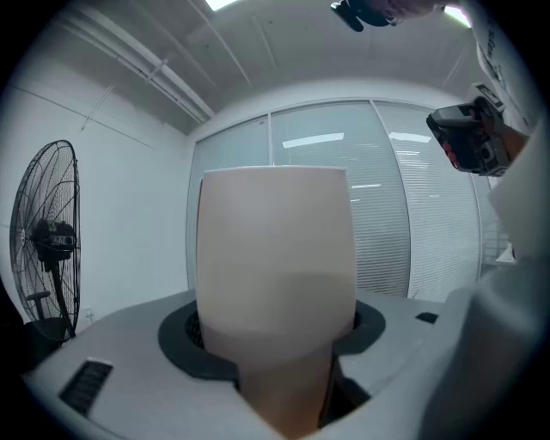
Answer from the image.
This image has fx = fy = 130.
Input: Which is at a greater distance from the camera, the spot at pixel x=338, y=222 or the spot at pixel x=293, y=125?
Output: Probably the spot at pixel x=293, y=125.
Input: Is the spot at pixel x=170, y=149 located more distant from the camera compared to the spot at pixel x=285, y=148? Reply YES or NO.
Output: YES
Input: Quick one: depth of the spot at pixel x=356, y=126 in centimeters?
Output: About 98 cm from the camera.
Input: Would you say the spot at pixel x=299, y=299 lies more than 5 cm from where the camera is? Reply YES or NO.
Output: YES
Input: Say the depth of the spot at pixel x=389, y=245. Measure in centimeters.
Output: Close to 81 cm.
